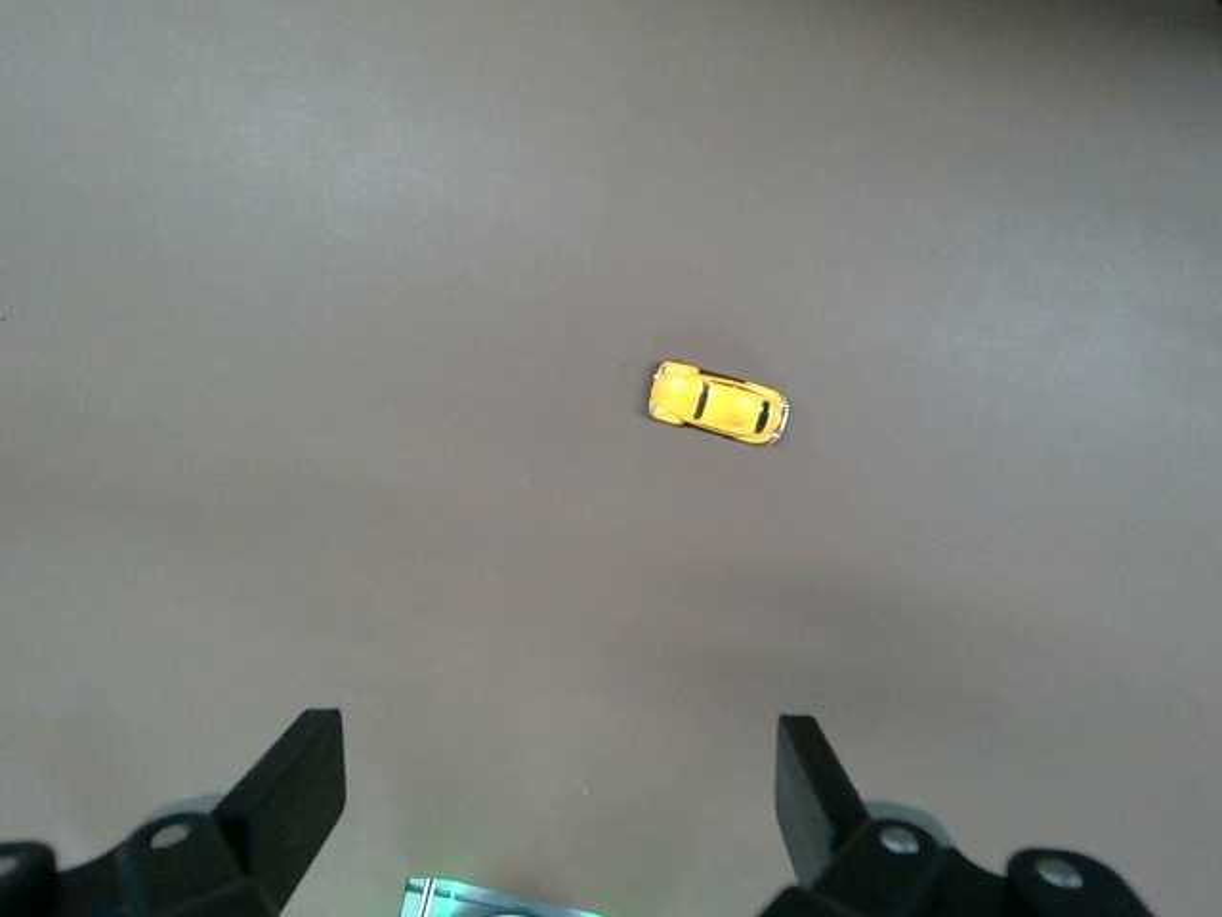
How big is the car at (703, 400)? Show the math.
Real size ≈ 10.9 cm
Endpoints: (650, 387), (785, 420)
Size in pixels = √((785 − 650)² + (420 − 387)²) = 139 px
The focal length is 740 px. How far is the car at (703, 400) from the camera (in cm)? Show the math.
Distance = focal length × real size ÷ size in pixels = 740 × 10.9 ÷ 139 = 58.0 cm
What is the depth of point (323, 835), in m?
0.141
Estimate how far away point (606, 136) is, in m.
0.567
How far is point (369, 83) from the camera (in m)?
0.559
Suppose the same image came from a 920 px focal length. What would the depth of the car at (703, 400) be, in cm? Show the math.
Distance = focal length × real size ÷ size in pixels = 920 × 10.9 ÷ 139 = 72.1 cm
